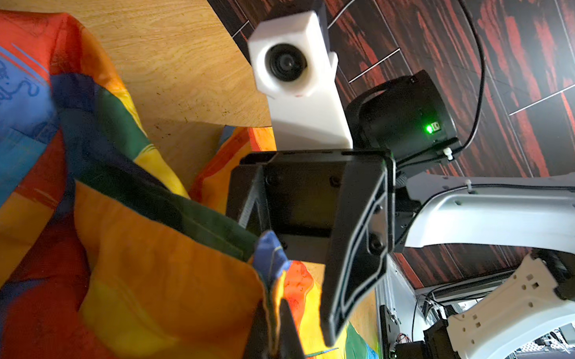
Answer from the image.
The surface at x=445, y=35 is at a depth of 53.1 cm.
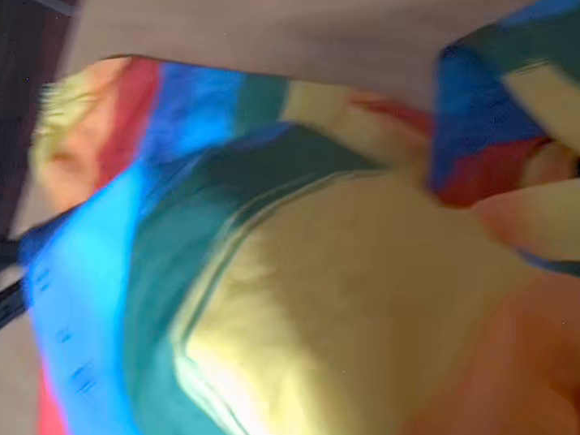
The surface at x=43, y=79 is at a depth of 70.8 cm.
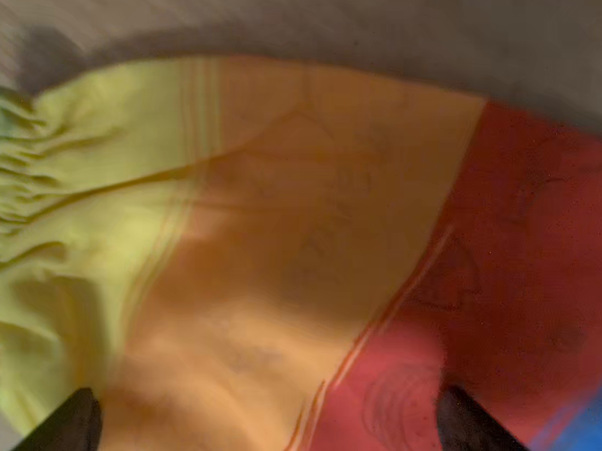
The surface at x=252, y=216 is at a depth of 9.5 cm.
